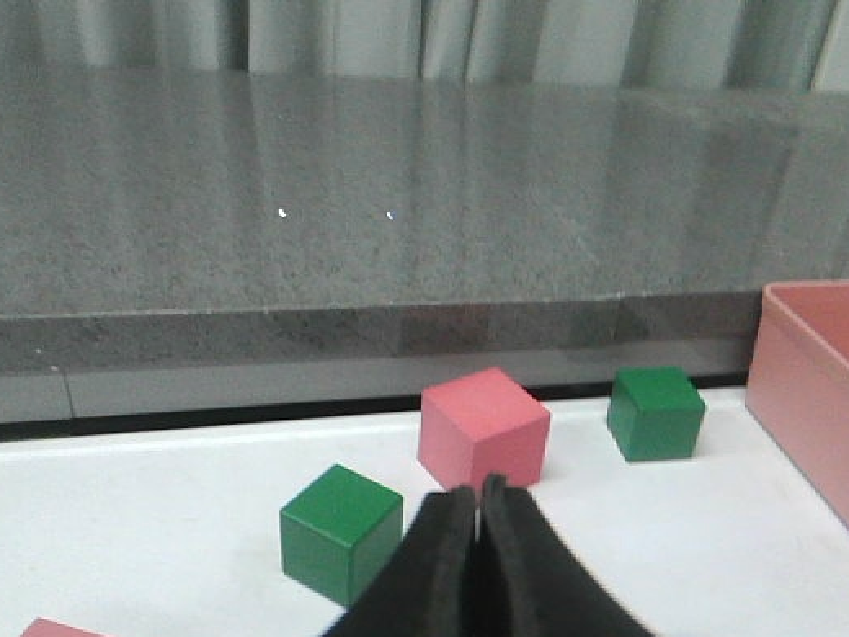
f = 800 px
- How wide is the pink cube near (484, 425) from the gripper's point of view?
- 80 millimeters.
